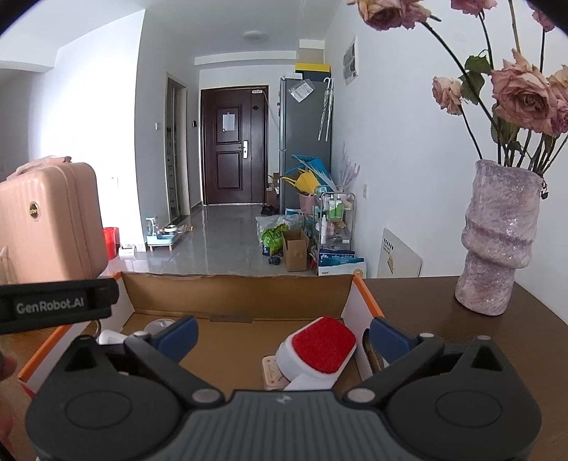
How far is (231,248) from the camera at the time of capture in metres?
2.75

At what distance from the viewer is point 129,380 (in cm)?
5.5

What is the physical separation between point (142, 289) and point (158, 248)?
2645 mm

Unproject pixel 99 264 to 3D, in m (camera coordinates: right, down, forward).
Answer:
(-0.342, 0.016, 0.401)

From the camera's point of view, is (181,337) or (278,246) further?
(278,246)

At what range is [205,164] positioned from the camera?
14.072 ft

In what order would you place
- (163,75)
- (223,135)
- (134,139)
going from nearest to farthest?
(134,139) < (163,75) < (223,135)

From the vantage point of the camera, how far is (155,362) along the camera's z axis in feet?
0.22

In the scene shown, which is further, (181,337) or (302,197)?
(302,197)

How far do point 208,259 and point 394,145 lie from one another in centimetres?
191.3

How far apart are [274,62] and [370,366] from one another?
4651 mm

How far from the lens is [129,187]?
226.9cm

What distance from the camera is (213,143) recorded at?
4159mm

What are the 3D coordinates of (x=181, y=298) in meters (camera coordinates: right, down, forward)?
(-0.140, 0.057, 0.335)

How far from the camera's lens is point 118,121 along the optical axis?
6.516ft

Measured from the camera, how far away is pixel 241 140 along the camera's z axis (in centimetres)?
417.7

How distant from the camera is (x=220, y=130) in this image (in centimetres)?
407.7

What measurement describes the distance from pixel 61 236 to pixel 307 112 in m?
2.73

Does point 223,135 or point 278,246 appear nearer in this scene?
point 278,246

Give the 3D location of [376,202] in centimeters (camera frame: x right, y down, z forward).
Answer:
(53.4, -31.2, 146.4)

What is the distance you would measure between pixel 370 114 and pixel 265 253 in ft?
5.07

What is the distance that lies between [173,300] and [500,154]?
50.6 centimetres

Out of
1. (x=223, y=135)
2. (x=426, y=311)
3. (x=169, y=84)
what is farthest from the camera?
(x=223, y=135)
